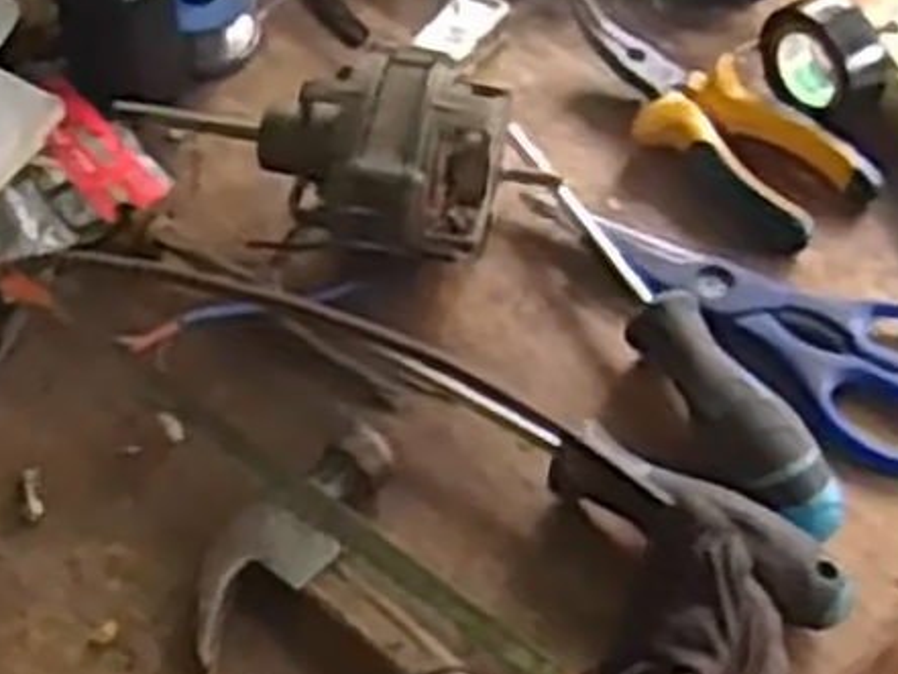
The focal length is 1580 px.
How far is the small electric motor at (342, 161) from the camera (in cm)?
66.9
